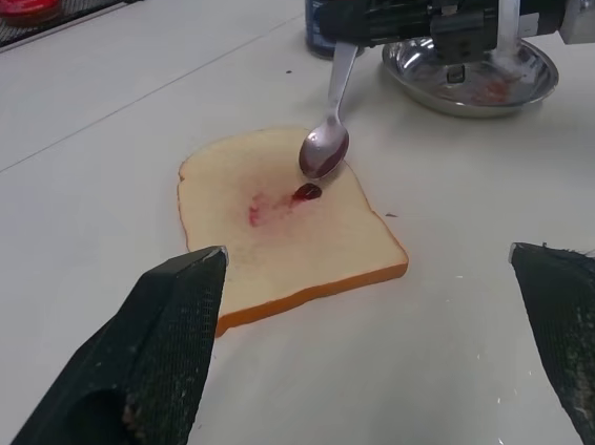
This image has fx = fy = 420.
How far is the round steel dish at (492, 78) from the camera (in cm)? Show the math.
Physical size ≈ 13.2 cm
Opposite edges: (392, 75), (557, 81)
Apparent size = √((557 − 392)² + (81 − 75)²) = 165 px
Depth = focal length × physical size / apparent size = 420 × 13.2 / 165 = 33.6 cm
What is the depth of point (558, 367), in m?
0.08
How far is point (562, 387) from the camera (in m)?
0.08
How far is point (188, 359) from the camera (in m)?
0.07
